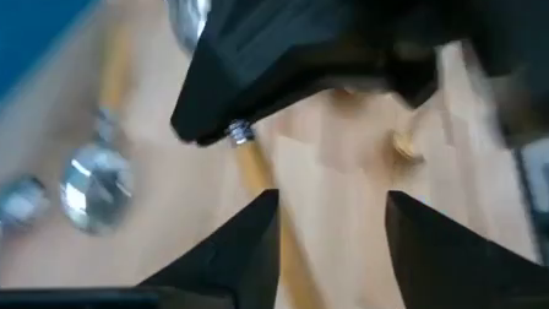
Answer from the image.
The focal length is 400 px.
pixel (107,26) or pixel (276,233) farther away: pixel (107,26)
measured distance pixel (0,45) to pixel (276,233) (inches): 13.1
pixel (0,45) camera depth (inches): 12.7
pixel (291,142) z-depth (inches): 14.9
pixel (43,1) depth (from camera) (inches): 13.9
